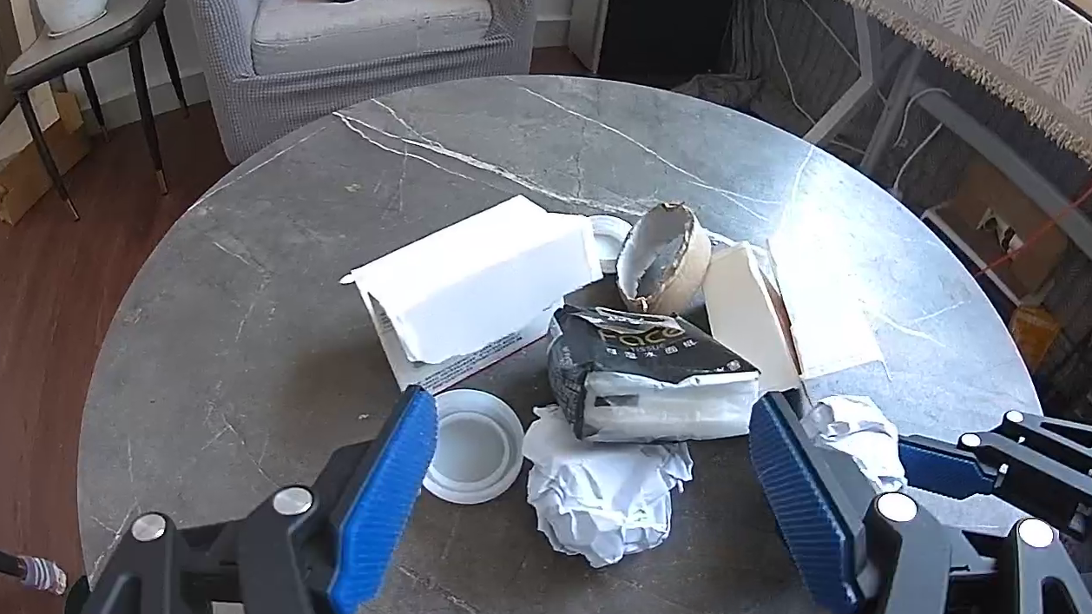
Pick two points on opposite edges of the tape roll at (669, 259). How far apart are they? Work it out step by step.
Physical size ~ 3.8 cm
Edge pixels: (621, 251), (707, 265)
Apparent size = sqrt((707 - 621)**2 + (265 - 251)**2) = 87 px
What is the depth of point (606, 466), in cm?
13.9
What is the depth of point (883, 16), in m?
0.727
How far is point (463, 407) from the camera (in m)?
0.180
